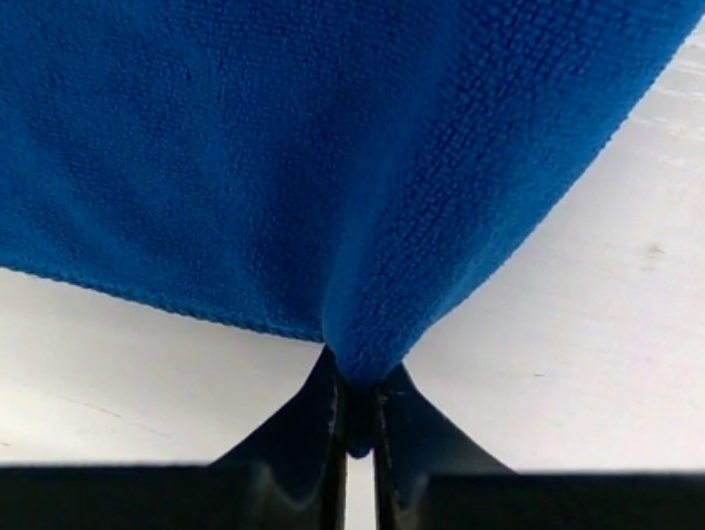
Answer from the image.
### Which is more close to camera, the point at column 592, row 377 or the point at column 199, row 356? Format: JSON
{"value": "point at column 592, row 377"}

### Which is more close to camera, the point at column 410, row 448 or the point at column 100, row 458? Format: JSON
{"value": "point at column 410, row 448"}

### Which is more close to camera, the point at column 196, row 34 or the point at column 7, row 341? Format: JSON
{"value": "point at column 196, row 34"}

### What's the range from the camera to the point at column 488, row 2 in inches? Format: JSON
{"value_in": 3.7}

